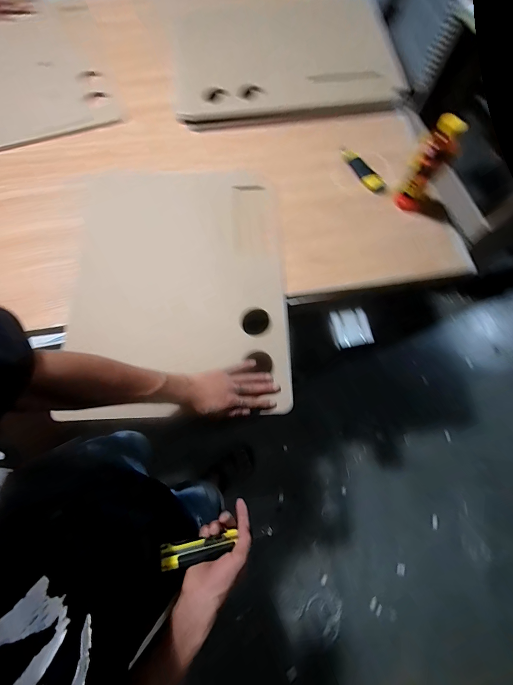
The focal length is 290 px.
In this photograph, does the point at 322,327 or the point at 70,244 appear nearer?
the point at 70,244

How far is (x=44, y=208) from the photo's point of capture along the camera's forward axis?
71.8 centimetres

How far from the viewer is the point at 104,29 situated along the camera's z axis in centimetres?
98.1

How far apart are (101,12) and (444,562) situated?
2370 mm

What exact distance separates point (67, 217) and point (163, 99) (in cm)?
45.5

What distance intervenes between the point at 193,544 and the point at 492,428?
63.83 inches

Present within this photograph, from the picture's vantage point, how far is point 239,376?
565mm

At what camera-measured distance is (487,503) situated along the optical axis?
128.0 centimetres

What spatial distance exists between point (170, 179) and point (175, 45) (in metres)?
0.51

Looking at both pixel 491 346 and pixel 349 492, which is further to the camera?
pixel 491 346

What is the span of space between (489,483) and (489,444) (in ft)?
0.62

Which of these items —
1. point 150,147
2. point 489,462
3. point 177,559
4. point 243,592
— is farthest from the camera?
point 489,462

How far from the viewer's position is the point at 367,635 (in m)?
1.12

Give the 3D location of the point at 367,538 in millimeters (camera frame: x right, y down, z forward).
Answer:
(474, 833, 1254)

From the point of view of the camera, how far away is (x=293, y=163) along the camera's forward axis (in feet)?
2.55

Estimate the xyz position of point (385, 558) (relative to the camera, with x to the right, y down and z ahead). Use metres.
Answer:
(0.540, 0.902, 1.229)

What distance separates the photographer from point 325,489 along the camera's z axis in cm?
132.2

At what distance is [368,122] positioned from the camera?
80.6 centimetres

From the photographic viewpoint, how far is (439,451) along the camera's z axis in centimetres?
148.1

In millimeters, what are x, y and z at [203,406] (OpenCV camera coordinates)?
(-92, 112, 514)

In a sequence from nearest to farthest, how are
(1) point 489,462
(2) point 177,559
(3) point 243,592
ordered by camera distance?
(2) point 177,559 → (3) point 243,592 → (1) point 489,462

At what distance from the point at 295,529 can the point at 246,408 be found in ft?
3.29
